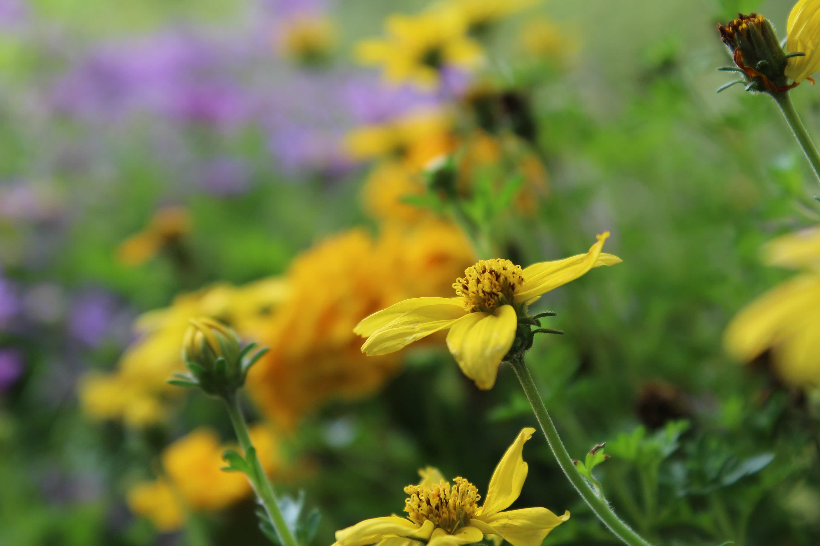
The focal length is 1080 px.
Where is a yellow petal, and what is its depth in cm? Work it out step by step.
Position in the image: (398, 313)
Endpoints: (353, 328), (460, 298)
Size in pixels = √((460 − 353)² + (328 − 298)²) = 111 px
Real size ≈ 1.4 cm
Depth = focal length × real size ÷ size in pixels = 1080 × 1.4 ÷ 111 = 13.6 cm
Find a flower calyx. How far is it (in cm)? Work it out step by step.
Position in the image: (215, 359)
Endpoints: (184, 339), (245, 377)
Size in pixels = √((245 − 184)² + (377 − 339)²) = 72 px
Real size ≈ 1.1 cm
Depth = focal length × real size ÷ size in pixels = 1080 × 1.1 ÷ 72 = 16.5 cm
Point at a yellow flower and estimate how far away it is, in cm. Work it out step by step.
Position in the image: (477, 310)
Endpoints: (364, 352), (620, 259)
Size in pixels = √((620 − 364)² + (352 − 259)²) = 272 px
Real size ≈ 3.4 cm
Depth = focal length × real size ÷ size in pixels = 1080 × 3.4 ÷ 272 = 13.5 cm
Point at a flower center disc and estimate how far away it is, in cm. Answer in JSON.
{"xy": [442, 503], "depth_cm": 13.7}
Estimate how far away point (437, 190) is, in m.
0.191
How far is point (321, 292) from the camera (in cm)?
24.0
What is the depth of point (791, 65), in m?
0.135
